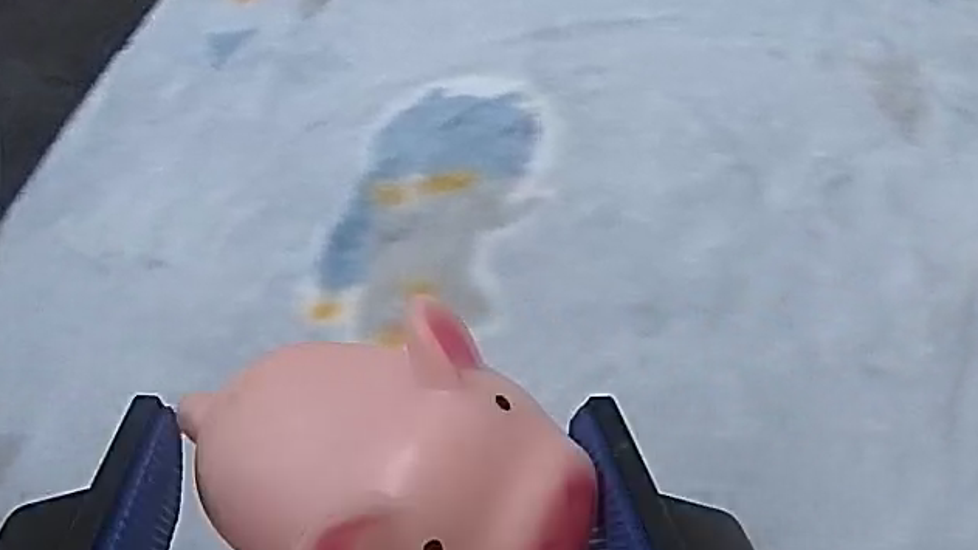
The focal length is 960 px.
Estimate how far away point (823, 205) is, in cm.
20.7
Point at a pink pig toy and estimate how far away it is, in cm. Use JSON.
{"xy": [399, 501], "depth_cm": 9.4}
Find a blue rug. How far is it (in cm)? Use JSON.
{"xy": [833, 82], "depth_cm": 23.0}
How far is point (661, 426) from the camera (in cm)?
18.3
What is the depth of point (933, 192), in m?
0.200
